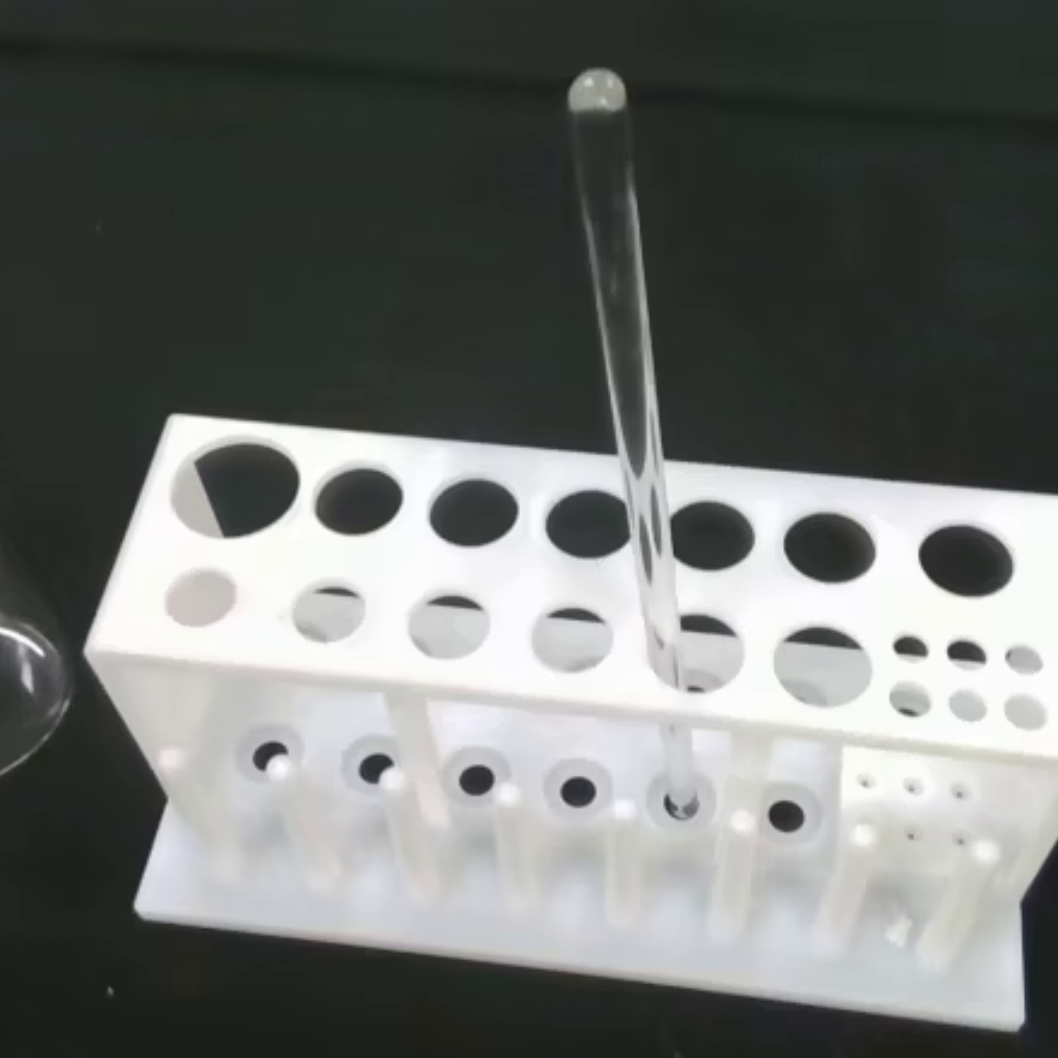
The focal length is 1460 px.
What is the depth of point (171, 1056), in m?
0.370
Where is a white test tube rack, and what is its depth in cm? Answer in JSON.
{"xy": [583, 746], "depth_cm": 41.0}
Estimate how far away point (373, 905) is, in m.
0.385
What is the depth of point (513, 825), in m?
0.340
